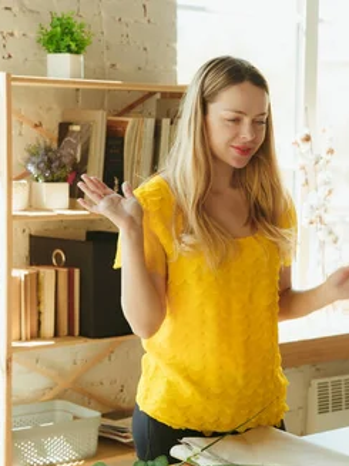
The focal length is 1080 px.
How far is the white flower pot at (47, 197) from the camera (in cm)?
325.4
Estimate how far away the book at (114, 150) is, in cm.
334.0
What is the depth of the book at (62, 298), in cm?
333.0
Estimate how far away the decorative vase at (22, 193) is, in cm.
322.5
